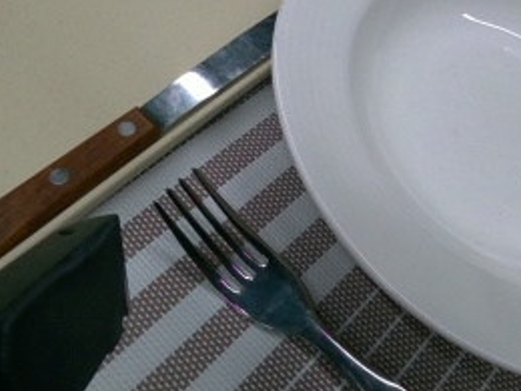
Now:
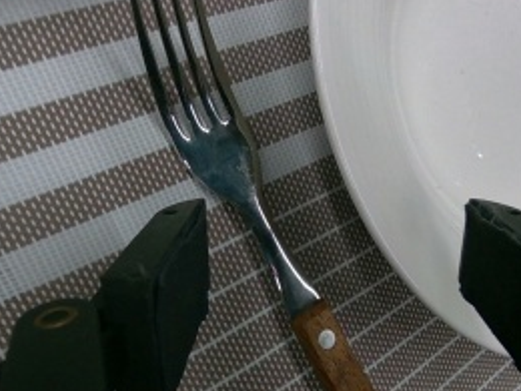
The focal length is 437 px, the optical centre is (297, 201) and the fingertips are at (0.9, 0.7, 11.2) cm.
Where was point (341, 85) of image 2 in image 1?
[344, 202]
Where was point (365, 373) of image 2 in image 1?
out of view
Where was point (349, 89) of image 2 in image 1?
[352, 201]
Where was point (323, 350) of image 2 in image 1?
out of view
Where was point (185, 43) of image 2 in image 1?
[207, 216]
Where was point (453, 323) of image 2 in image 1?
out of view
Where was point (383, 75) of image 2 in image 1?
[379, 173]
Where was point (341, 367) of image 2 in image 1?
out of view
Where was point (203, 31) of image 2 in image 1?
[218, 201]
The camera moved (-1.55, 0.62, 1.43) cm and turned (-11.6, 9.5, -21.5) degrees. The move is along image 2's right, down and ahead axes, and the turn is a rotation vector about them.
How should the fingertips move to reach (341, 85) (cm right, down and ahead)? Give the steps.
Same point in image 1: (344, 202)
Lens distortion: small
With the camera's turn undone = (344, 202) rotated by (11.6, -9.5, 21.5) degrees = (286, 118)
Disparity in x = 286 − 341 = -55 px
Pixels from centre = 286 − 297 = -11 px
Depth = (focal length × move right − pixels from centre × move ahead) / disparity = (437 × (-1.55) − (-11) × 1.43) / (-55) = (-677.35 − (-15.73)) / (-55) = -661.62 / (-55) = 12.0 cm
Right of the camera = (x − centre x) × depth / focal length = (341 − 297) × 12.0 / 437 = 1.2 cm
Down from the camera = (y − centre y) × depth / focal length = (85 − 201) × 12.0 / 437 = -3.2 cm
Offset = (right, down, depth) − fingertips = (1.2, -3.2, 12.0) − (0.9, 0.7, 11.2) = (0.3, -3.9, 0.8) cm
Would closing now pinch that exact spot? no
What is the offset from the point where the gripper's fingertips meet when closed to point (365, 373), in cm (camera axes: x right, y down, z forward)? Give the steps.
Same point in image 1: out of view, so can't triangulate
Depth ≈ 14.4 cm
Right of the camera = (x − centre x) × depth / focal length = (365 − 297) × 14.4 / 437 = 2.2 cm
Down from the camera = (y − centre y) × depth / focal length = (373 − 201) × 14.4 / 437 = 5.7 cm
Offset = (right, down, depth) − fingertips = (2.2, 5.7, 14.4) − (0.9, 0.7, 11.2) = (1.3, 5.0, 3.2) cm
Would closing now pinch that exact spot? no
